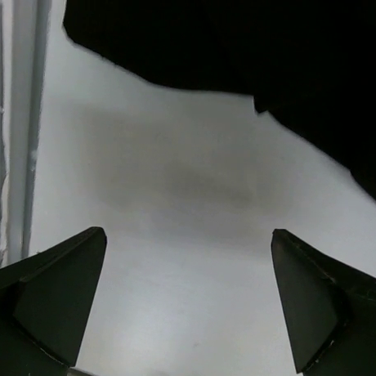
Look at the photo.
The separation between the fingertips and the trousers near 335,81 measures 9.0 centimeters.
